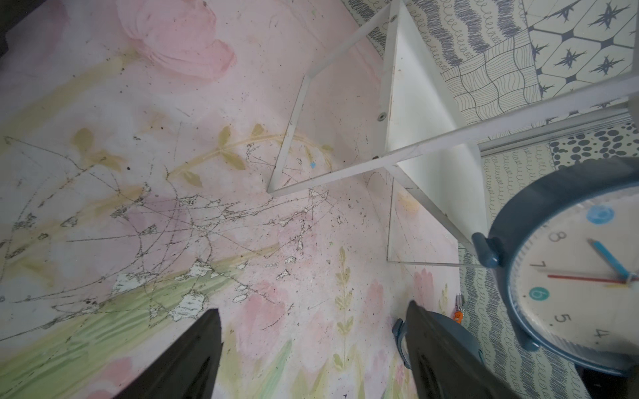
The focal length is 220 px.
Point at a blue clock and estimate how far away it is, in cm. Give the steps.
Pixel: (560, 247)
Endpoints: (555, 171), (555, 352)
Apparent span = 352 − 171 = 181 px
Physical span ≈ 11.2 cm
Distance = focal length × physical span ÷ apparent span = 220 × 11.2 ÷ 181 = 13.6 cm
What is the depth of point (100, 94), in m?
0.185
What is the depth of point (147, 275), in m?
0.187
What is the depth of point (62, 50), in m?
0.174
